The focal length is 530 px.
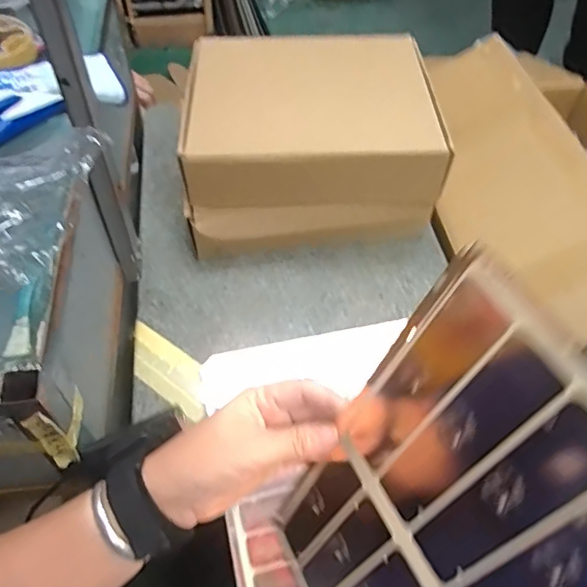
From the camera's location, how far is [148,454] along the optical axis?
344mm

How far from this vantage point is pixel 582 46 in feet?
3.762

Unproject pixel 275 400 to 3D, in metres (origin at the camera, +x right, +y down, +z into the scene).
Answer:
(-0.012, 0.068, 0.341)

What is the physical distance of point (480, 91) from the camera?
797mm

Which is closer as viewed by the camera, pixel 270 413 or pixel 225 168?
pixel 270 413

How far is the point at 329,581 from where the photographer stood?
14.40 inches

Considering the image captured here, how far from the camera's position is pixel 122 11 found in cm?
183.7

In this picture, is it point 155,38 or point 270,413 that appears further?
point 155,38

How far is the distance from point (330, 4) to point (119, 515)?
7.653ft

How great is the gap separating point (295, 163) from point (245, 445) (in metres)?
0.384

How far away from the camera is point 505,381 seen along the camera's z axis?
1.710 feet

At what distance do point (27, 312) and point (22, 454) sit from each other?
0.113 m

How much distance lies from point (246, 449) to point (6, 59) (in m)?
0.476

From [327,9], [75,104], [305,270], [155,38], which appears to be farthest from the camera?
[327,9]

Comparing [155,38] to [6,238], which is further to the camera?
[155,38]

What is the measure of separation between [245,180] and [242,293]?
14.5 cm

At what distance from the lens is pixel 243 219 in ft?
2.203

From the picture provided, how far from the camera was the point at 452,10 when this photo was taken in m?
2.376

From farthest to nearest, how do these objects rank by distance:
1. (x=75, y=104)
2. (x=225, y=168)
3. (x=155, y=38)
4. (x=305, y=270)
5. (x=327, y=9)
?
1. (x=327, y=9)
2. (x=155, y=38)
3. (x=305, y=270)
4. (x=225, y=168)
5. (x=75, y=104)

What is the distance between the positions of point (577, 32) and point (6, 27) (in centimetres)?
110.9

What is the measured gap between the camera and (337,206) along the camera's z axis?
2.217 feet

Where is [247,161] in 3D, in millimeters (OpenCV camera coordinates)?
(-54, -154, 615)

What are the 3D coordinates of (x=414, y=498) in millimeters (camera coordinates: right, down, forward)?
(128, 217, 571)
